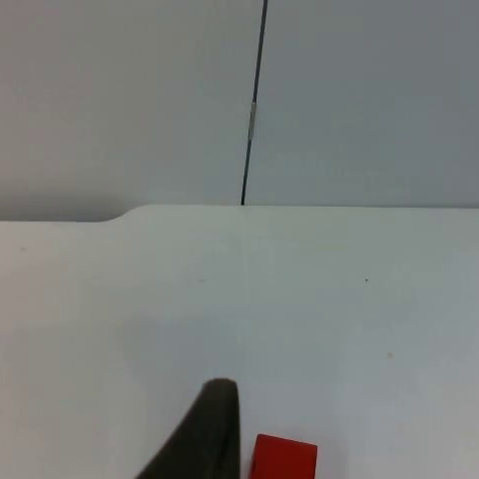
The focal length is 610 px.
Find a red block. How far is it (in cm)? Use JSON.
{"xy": [284, 458], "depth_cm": 46.3}
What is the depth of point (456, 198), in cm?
73.6
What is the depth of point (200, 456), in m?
0.09
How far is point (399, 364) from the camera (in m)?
0.59
